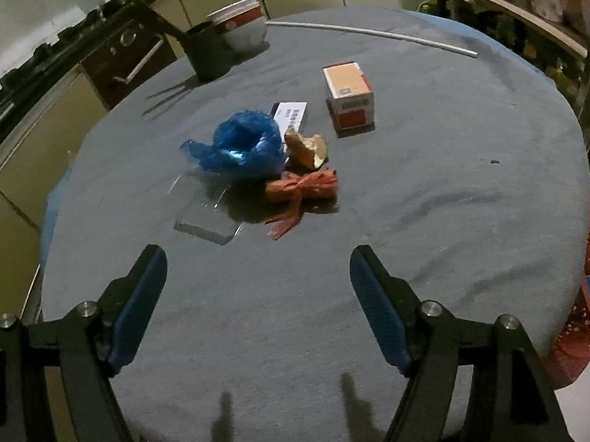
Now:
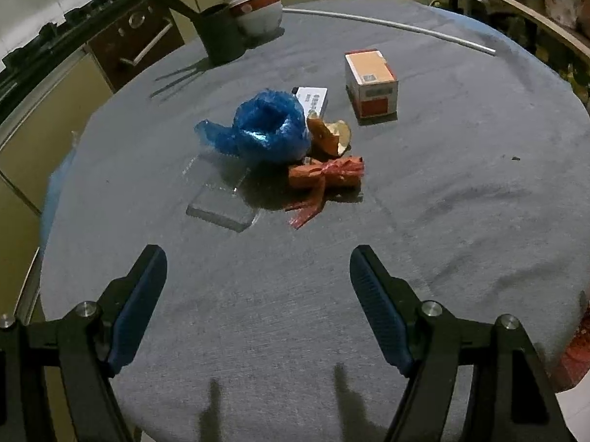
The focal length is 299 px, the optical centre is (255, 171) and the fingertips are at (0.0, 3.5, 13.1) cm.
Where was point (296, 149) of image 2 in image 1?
[272, 164]
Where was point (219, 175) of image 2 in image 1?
[203, 191]
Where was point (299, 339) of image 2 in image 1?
[277, 345]
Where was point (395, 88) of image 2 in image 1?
[371, 99]
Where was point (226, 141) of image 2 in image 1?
[208, 159]
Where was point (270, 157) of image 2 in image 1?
[247, 173]
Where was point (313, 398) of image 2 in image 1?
[291, 399]
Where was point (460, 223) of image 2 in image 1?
[435, 229]
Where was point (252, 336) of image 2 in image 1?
[233, 343]
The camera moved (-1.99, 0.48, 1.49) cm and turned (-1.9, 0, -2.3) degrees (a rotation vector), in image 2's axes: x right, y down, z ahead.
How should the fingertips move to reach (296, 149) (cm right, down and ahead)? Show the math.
Match in image 1: (272, 164)
Lens distortion: small
Without the rotation = (272, 164) rotated by (1.9, 0, 2.3) degrees = (272, 155)
Shift in x = 272 - 296 = -24 px
Pixels from centre = 272 - 255 = 17 px
Depth = (focal length × move right - pixels from centre × move ahead) / shift = (299 × (-1.99) - 17 × 1.49) / (-24) = (-595.01 - 25.33) / (-24) = -620.34 / (-24) = 25.8 cm
Right of the camera = (x - centre x) × depth / focal length = (296 - 255) × 25.8 / 299 = 3.5 cm
Down from the camera = (y - centre y) × depth / focal length = (149 - 171) × 25.8 / 299 = -1.9 cm
From the fingertips = (right, down, depth) - fingertips = (3.5, -1.9, 25.8) - (0.0, 3.5, 13.1) = (3.5, -5.4, 12.7) cm
Is that point where the fingertips would close? no
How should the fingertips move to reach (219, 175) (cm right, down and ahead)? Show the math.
Match in image 1: (203, 191)
Lens distortion: small
Without the rotation = (203, 191) rotated by (1.9, 0, 2.3) degrees = (203, 179)
Shift in x = 203 - 219 = -16 px
Pixels from centre = 203 - 255 = -52 px
Depth = (focal length × move right - pixels from centre × move ahead) / shift = (299 × (-1.99) - (-52) × 1.49) / (-16) = (-595.01 - (-77.48)) / (-16) = -517.53 / (-16) = 32.3 cm
Right of the camera = (x - centre x) × depth / focal length = (219 - 255) × 32.3 / 299 = -3.9 cm
Down from the camera = (y - centre y) × depth / focal length = (175 - 171) × 32.3 / 299 = 0.4 cm
From the fingertips = (right, down, depth) - fingertips = (-3.9, 0.4, 32.3) - (0.0, 3.5, 13.1) = (-3.9, -3.1, 19.2) cm
Is that point where the fingertips would close? no
